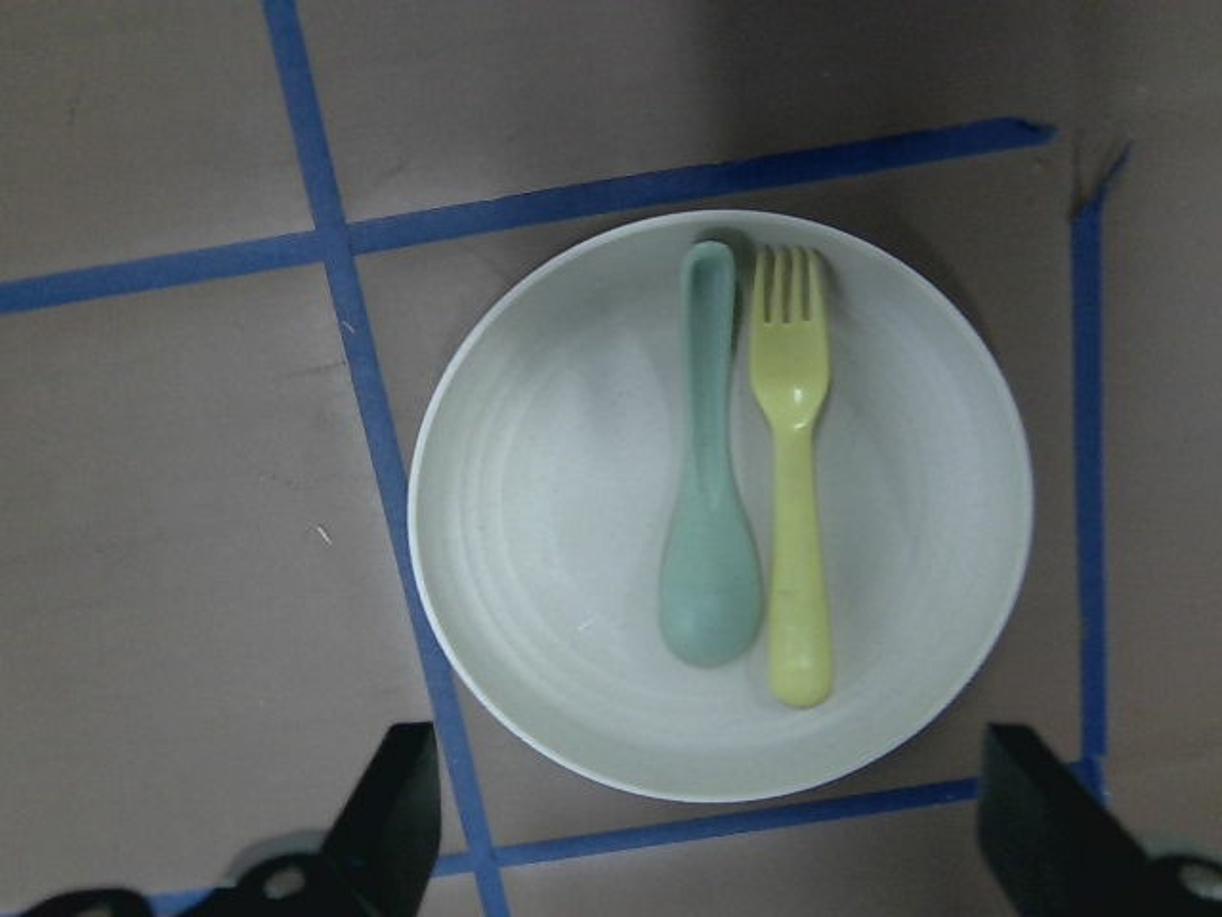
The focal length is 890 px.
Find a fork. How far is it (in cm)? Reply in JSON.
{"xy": [791, 371], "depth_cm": 27.8}
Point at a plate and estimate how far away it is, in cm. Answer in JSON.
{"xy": [548, 447], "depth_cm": 30.2}
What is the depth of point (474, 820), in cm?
34.3
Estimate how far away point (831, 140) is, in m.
0.28
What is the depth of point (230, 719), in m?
0.33
